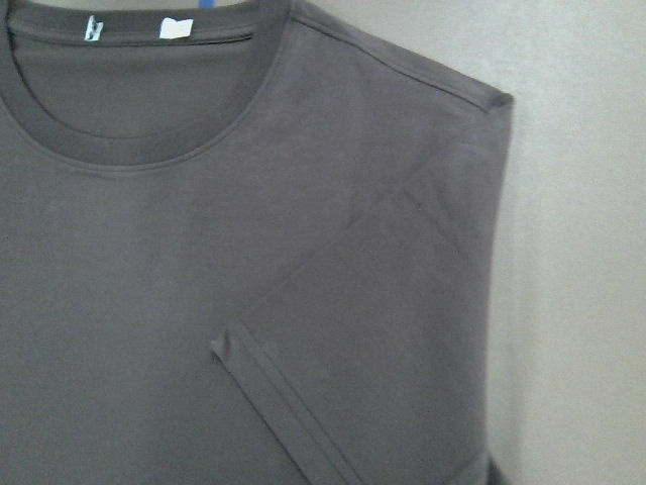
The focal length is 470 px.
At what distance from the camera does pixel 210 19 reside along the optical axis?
0.283 metres

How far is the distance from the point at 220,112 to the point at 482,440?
22.9 cm

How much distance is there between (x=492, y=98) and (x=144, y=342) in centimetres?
23.7

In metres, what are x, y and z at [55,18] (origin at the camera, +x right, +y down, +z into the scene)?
(-0.169, -0.140, 0.292)

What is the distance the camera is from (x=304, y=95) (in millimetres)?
272

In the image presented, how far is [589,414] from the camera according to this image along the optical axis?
0.240m

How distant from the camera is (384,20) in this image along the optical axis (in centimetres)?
27.5

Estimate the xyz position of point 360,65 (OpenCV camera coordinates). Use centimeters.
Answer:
(2.1, -10.1, 26.9)

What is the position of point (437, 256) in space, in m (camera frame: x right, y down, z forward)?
(0.061, 0.008, 0.251)

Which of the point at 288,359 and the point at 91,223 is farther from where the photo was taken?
the point at 91,223

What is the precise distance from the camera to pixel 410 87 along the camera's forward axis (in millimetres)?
265

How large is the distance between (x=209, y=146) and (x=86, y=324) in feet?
0.412

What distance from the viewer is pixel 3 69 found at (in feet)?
0.957

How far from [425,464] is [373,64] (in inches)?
8.61

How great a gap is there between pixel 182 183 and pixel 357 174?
0.103 metres

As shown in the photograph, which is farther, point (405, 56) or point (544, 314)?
point (405, 56)

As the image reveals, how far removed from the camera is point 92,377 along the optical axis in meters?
0.265

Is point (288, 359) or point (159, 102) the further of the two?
point (159, 102)

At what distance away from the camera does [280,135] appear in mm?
271

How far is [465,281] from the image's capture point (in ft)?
0.811

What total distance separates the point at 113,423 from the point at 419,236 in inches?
7.84
